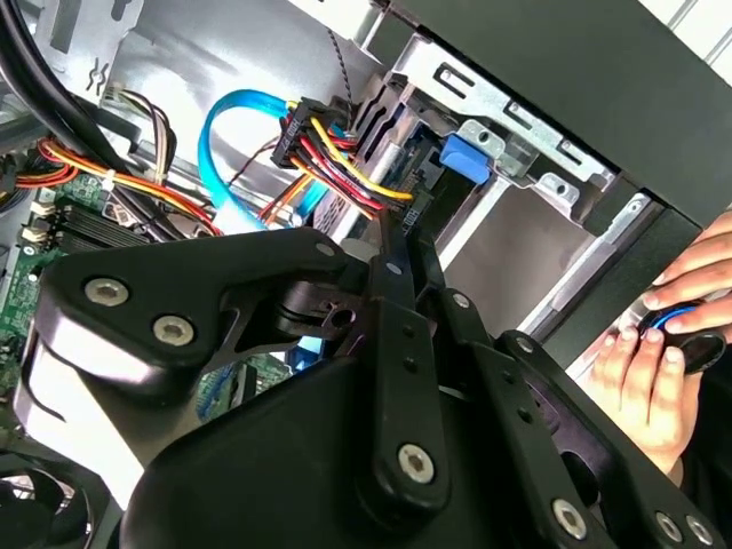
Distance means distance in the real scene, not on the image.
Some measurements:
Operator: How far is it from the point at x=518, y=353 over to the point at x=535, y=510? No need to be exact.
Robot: 0.05 m.
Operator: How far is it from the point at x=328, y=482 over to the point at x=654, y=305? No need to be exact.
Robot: 0.39 m.
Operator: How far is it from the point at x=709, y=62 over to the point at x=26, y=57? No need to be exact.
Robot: 0.38 m.
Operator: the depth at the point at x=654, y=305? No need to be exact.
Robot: 0.37 m.
